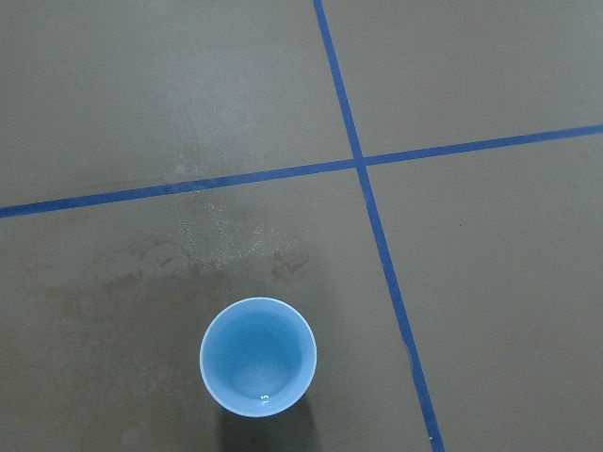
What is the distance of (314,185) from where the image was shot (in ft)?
1.416

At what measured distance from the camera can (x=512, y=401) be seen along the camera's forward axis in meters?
0.378

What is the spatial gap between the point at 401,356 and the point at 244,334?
0.139 meters

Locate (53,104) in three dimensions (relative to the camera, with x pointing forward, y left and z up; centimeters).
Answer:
(43.4, 24.9, 12.1)

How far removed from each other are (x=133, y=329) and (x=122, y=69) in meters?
0.271

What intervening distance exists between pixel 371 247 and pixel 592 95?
336mm

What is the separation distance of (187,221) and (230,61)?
0.621 ft

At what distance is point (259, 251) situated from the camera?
1.320 ft

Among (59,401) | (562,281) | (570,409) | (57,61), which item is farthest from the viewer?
(57,61)

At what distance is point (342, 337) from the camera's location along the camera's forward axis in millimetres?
383

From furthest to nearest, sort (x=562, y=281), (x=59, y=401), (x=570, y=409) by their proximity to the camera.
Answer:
(x=562, y=281) > (x=570, y=409) > (x=59, y=401)

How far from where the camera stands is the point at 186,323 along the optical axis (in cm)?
37.4

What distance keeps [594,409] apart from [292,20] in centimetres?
49.6

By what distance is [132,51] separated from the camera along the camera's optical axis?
46.5 centimetres

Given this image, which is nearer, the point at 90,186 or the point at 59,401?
the point at 59,401

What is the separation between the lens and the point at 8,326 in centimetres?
35.9

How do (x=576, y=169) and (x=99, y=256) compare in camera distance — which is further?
(x=576, y=169)

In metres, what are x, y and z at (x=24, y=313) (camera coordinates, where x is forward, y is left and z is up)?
(0.364, 0.233, -0.075)

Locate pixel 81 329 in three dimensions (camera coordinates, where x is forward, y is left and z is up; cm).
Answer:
(36.4, 18.5, -8.8)

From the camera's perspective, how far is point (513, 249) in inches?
16.89

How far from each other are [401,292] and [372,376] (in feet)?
0.262

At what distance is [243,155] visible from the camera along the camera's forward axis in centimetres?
43.5

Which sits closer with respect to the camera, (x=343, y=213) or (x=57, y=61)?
(x=343, y=213)
